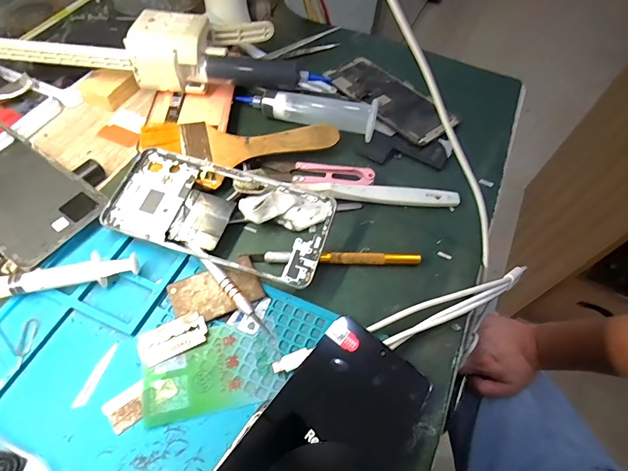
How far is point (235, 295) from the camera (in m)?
0.262
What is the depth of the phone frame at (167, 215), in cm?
28.9
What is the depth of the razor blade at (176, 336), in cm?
24.9
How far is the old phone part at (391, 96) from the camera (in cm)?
38.7
